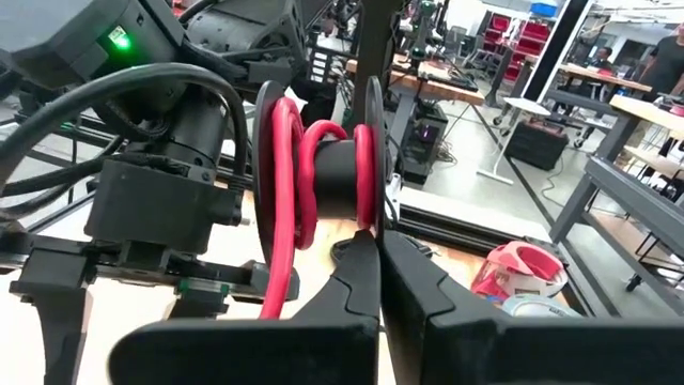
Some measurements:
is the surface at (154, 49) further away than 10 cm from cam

Yes.

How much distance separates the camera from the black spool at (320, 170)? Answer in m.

Around 0.110 m.

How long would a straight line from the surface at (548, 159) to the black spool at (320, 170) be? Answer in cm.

Around 421.4 cm.

